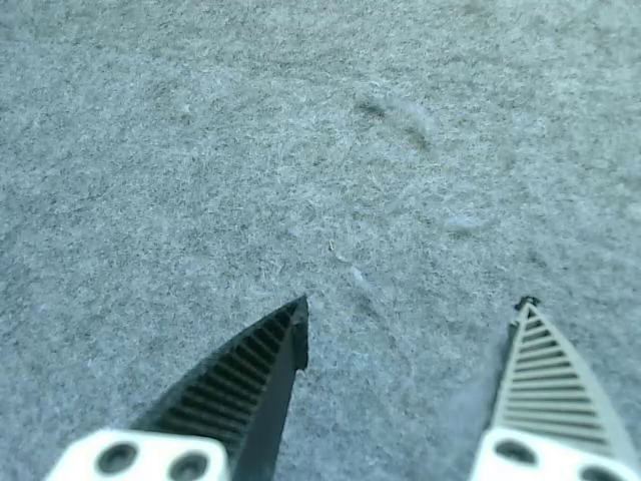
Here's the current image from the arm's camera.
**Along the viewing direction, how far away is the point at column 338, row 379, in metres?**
0.156 m

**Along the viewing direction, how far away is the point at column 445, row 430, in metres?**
0.143 m

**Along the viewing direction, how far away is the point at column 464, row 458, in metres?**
0.140 m

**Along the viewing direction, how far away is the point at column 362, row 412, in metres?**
0.151 m

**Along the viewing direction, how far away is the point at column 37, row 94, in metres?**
0.243 m

